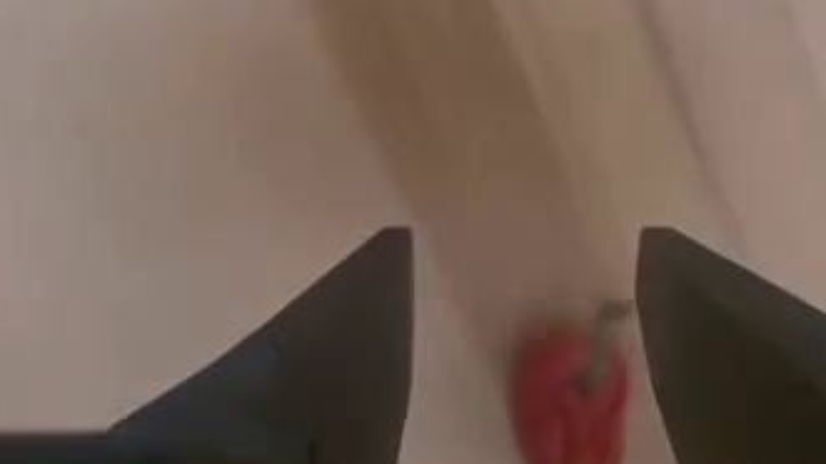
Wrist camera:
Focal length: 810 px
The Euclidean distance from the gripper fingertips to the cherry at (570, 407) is 2 inches.
